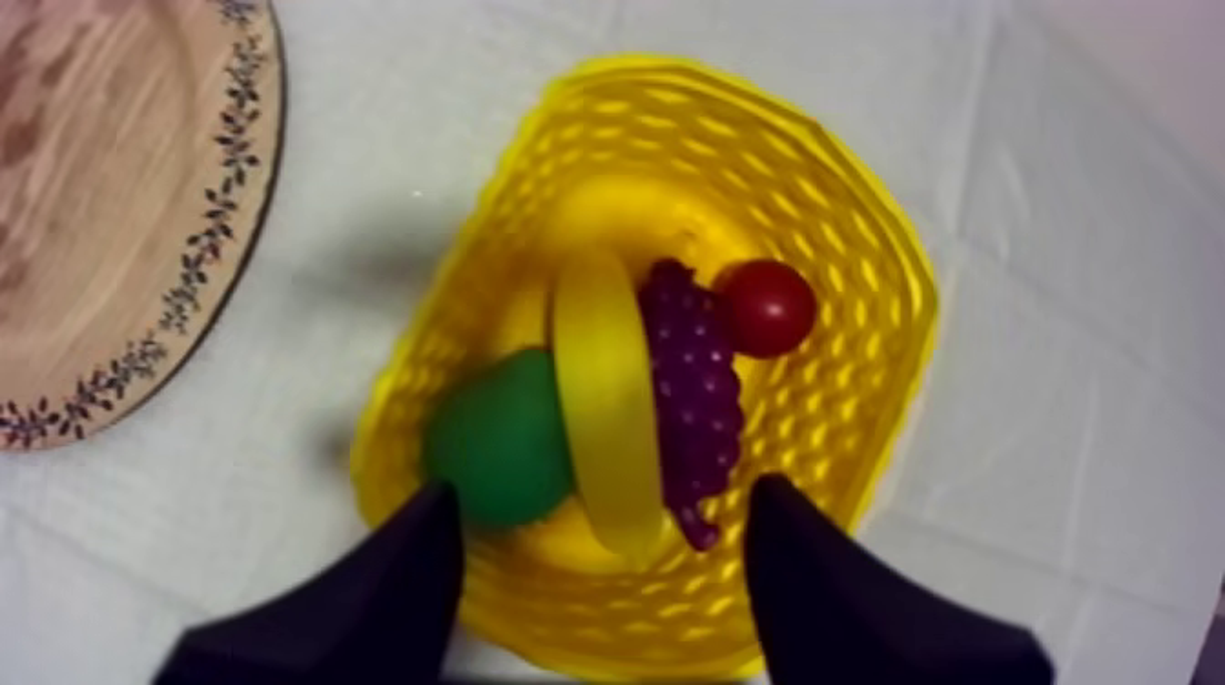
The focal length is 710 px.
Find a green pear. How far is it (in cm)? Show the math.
Position in the image: (498, 438)
Edges: (481, 372), (509, 528)
Size in pixels = sqrt((509 - 481)^2 + (528 - 372)^2) = 158 px
Physical size ≈ 6.3 cm
Depth = focal length * physical size / size in pixels = 710 * 6.3 / 158 = 28.3 cm
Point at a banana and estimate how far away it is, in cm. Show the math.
Position in the image: (607, 396)
Edges: (563, 416), (653, 402)
Size in pixels = sqrt((653 - 563)^2 + (416 - 402)^2) = 91 px
Physical size ≈ 3.4 cm
Depth = focal length * physical size / size in pixels = 710 * 3.4 / 91 = 26.5 cm
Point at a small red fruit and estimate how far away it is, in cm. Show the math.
Position in the image: (766, 306)
Edges: (750, 261), (785, 353)
Size in pixels = sqrt((785 - 750)^2 + (353 - 261)^2) = 98 px
Physical size ≈ 4.4 cm
Depth = focal length * physical size / size in pixels = 710 * 4.4 / 98 = 31.9 cm
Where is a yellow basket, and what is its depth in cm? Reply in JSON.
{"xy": [859, 219], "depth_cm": 27.9}
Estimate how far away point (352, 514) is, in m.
0.301
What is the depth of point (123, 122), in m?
0.271
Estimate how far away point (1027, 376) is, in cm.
39.4
